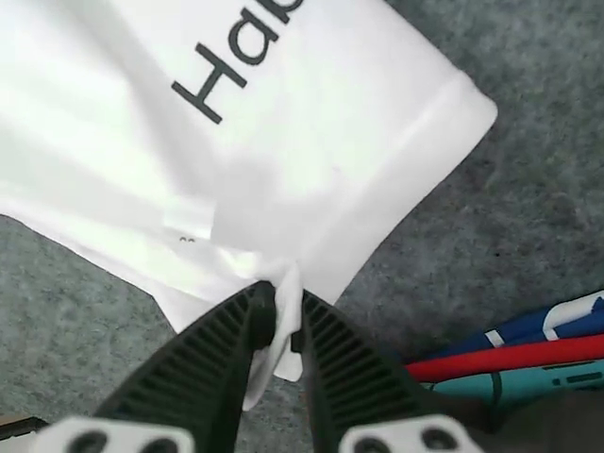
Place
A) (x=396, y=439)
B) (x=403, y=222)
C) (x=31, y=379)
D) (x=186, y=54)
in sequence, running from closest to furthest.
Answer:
(x=396, y=439)
(x=186, y=54)
(x=403, y=222)
(x=31, y=379)

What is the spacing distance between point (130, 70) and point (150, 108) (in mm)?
12

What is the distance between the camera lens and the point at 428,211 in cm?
16.9

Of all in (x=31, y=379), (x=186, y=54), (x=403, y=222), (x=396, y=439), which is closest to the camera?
(x=396, y=439)

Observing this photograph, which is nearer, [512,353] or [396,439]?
[396,439]

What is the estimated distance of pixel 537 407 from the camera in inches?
6.03

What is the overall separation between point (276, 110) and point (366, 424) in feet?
0.298

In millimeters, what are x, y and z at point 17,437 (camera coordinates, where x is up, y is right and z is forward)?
(-126, -165, 250)

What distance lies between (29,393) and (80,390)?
3.1 cm

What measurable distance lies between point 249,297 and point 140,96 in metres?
0.070

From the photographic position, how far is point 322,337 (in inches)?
4.17

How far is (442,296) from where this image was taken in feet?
0.615

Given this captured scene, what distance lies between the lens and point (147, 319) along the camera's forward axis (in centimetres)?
20.6

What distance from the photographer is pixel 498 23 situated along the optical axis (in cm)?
13.7

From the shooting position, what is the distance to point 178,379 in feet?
0.294

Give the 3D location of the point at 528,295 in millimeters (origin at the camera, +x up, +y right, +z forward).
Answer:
(-31, 99, 185)

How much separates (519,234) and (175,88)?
5.50 inches

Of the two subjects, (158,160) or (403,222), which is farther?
(403,222)

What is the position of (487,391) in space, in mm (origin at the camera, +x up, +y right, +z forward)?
(-66, 75, 170)

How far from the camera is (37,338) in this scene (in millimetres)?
218

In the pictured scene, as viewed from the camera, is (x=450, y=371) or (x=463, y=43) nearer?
(x=463, y=43)

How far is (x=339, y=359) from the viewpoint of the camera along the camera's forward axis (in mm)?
98

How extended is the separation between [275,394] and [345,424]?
0.155m
